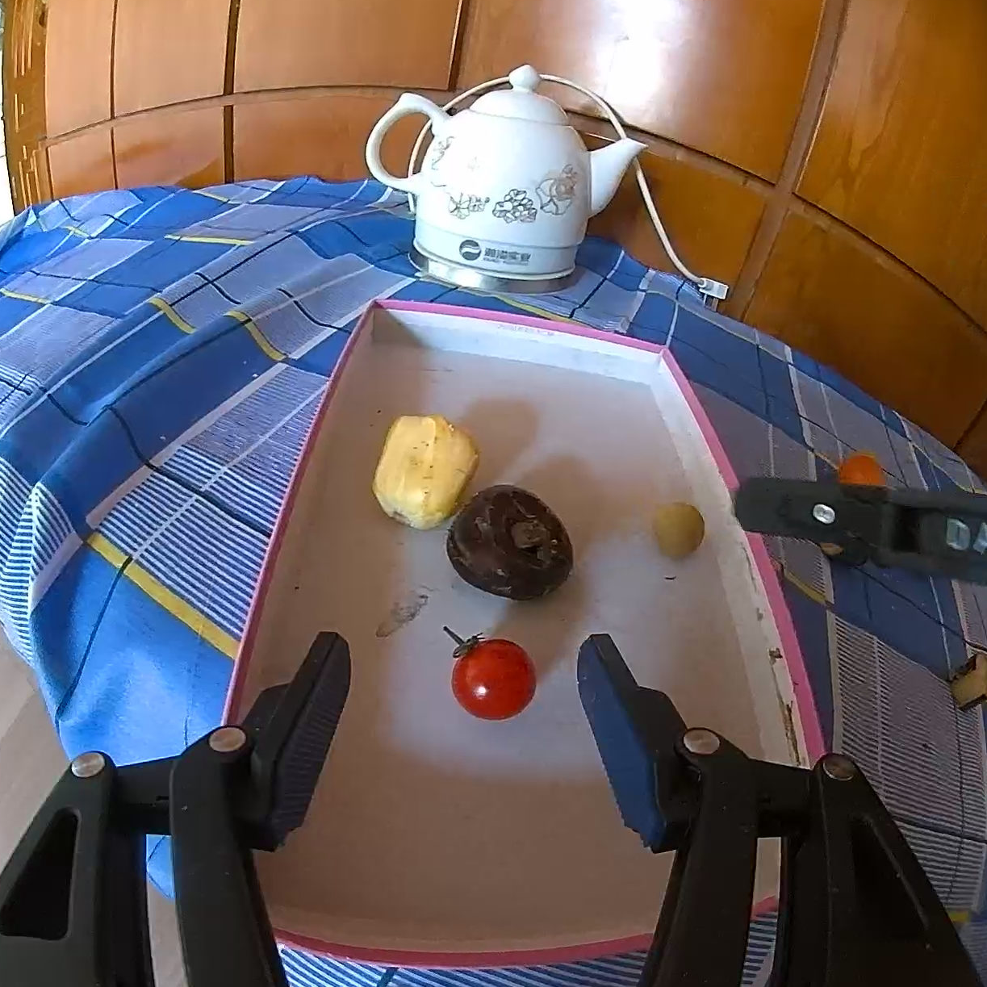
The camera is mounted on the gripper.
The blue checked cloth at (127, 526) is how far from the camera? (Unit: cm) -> I'd say 17.9 centimeters.
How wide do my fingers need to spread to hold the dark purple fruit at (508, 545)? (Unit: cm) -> Looks like 4.3 centimeters.
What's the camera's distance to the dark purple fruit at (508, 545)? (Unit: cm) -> Maybe 17.1 centimeters.
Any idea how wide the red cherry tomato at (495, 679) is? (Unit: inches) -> 1.0 inches wide.
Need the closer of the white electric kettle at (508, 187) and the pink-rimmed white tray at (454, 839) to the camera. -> the pink-rimmed white tray
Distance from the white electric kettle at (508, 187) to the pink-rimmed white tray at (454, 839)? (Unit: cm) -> About 39.1 centimeters, straight-line.
